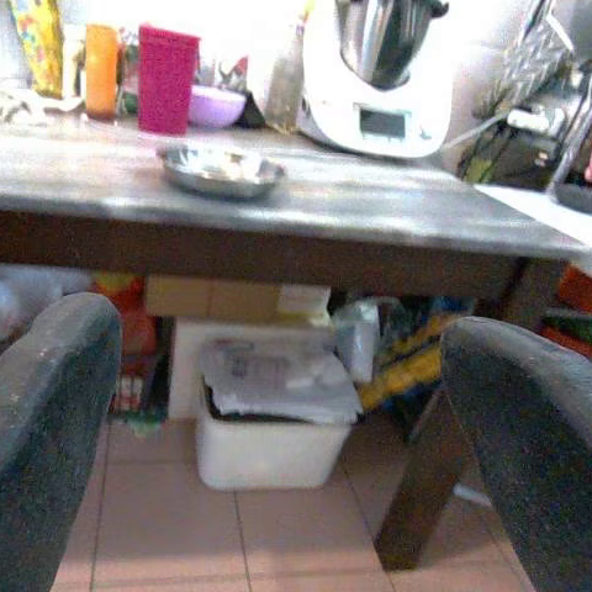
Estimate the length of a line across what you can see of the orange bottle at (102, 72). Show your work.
True size ≈ 4.9 cm
Edges: (85, 72), (116, 72)
Size in pixels = 116 − 85 = 31 px
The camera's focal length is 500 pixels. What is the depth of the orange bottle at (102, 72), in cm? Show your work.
Distance = focal length × true size ÷ size in pixels = 500 × 4.9 ÷ 31 = 79.0 cm
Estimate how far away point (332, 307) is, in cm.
122.8
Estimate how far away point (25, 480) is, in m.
0.061
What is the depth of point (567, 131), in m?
0.937
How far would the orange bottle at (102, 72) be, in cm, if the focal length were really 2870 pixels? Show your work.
Distance = focal length × true size ÷ size in pixels = 2870 × 4.9 ÷ 31 = 453.6 cm
